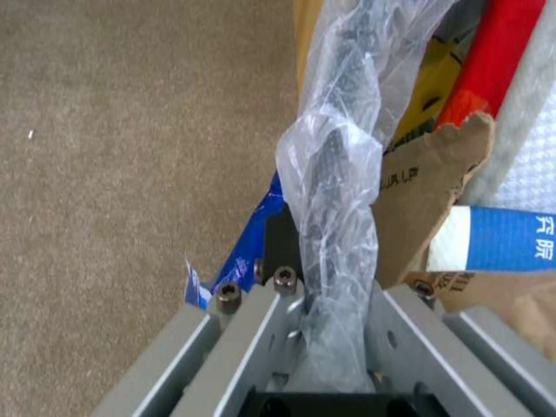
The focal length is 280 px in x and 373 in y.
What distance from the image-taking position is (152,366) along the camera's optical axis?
2.75 inches

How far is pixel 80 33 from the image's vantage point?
53.5cm

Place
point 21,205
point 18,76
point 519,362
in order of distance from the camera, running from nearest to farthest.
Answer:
1. point 519,362
2. point 21,205
3. point 18,76

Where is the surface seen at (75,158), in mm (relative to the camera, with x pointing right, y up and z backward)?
(-330, 64, -457)

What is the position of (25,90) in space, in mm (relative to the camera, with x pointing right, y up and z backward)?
(-436, 156, -484)

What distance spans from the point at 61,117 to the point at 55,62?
0.312ft

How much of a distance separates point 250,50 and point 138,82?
22.0cm

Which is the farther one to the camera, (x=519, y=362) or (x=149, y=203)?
(x=149, y=203)

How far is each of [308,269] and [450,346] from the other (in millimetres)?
47

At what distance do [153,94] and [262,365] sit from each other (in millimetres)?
523

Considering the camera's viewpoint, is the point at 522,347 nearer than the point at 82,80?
Yes

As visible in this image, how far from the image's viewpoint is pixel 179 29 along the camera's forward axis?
1.862 feet

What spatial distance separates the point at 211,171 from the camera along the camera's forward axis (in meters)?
0.480

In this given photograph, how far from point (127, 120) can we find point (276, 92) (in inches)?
10.71

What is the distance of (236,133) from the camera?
0.509 m

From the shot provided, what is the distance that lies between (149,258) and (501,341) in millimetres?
431

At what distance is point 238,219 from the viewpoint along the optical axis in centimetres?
45.9

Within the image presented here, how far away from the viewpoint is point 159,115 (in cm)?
50.1

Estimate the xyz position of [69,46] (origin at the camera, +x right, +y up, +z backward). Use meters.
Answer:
(-0.389, 0.231, -0.523)

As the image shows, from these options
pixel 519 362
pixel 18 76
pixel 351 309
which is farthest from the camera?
pixel 18 76

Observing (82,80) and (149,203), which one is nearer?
(149,203)

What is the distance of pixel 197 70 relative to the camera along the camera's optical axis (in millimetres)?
541

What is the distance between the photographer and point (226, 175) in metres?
0.481
